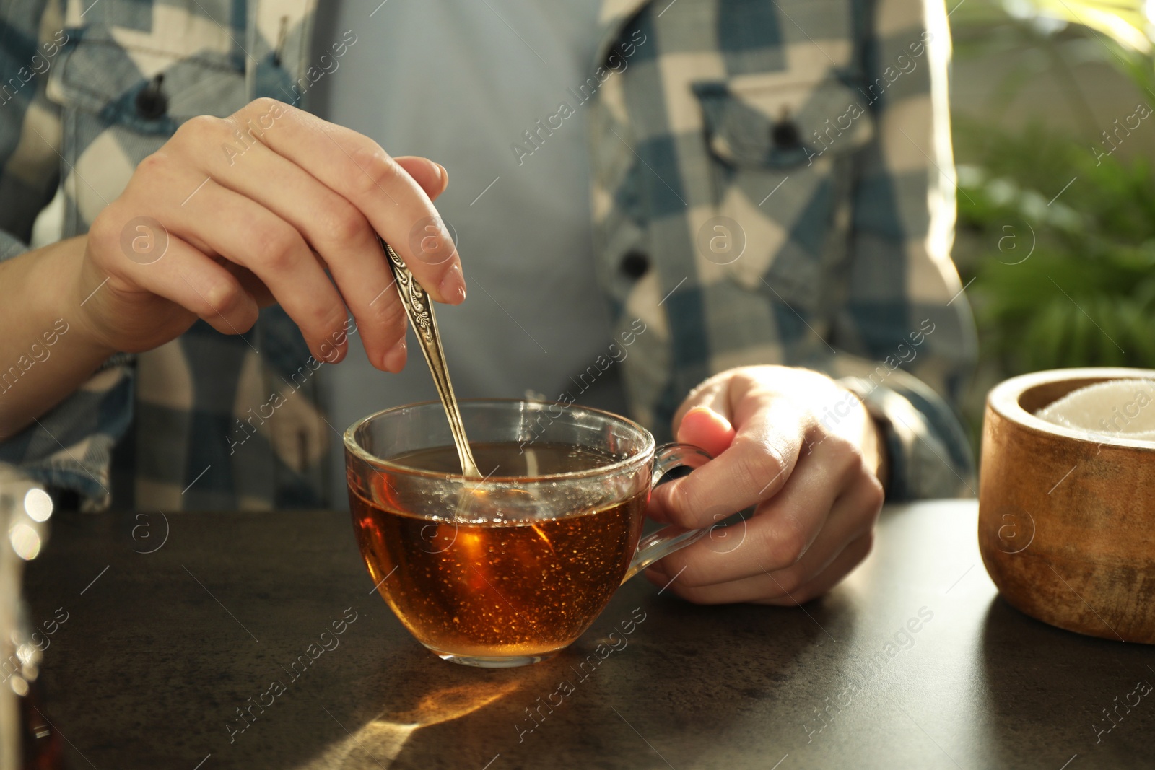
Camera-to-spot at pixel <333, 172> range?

45.5 centimetres

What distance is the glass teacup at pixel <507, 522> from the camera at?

41.3 centimetres

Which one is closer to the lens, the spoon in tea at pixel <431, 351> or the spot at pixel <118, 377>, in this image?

the spoon in tea at pixel <431, 351>

